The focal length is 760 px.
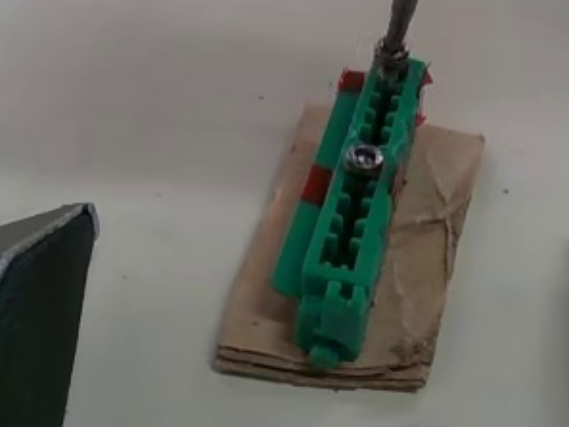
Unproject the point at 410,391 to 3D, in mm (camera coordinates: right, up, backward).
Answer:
(16, -22, -95)

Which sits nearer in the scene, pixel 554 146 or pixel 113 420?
pixel 113 420

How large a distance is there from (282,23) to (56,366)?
0.086m

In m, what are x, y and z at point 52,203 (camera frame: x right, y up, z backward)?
(-0.036, 0.002, -0.117)

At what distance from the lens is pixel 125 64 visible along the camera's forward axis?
14.0 centimetres

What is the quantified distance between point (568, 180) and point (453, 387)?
4.3 cm

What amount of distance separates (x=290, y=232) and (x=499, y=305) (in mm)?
31

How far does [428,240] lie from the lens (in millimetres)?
106

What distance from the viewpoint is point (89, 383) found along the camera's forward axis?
9.6 centimetres

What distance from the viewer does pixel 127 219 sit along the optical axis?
0.376 feet

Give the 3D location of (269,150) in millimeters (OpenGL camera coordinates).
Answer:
(-3, 11, -125)

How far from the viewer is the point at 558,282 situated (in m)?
0.107

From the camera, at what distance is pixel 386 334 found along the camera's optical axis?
0.318 feet

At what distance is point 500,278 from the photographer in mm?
107

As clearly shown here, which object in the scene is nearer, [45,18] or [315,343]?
[315,343]

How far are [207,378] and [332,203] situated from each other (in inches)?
1.06

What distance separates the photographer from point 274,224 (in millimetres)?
110

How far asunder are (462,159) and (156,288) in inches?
2.01

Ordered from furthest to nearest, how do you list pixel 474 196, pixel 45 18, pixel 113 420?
pixel 45 18 → pixel 474 196 → pixel 113 420

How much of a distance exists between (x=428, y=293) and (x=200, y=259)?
0.033 meters

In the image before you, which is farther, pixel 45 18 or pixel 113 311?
pixel 45 18

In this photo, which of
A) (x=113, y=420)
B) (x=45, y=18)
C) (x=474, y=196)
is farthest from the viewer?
(x=45, y=18)

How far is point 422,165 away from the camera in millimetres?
115
